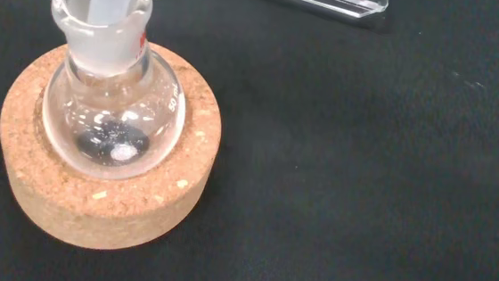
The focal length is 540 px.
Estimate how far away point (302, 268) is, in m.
0.20
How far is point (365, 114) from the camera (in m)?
0.26
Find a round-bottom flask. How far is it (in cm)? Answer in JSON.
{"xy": [116, 110], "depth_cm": 17.5}
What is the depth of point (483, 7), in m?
0.33
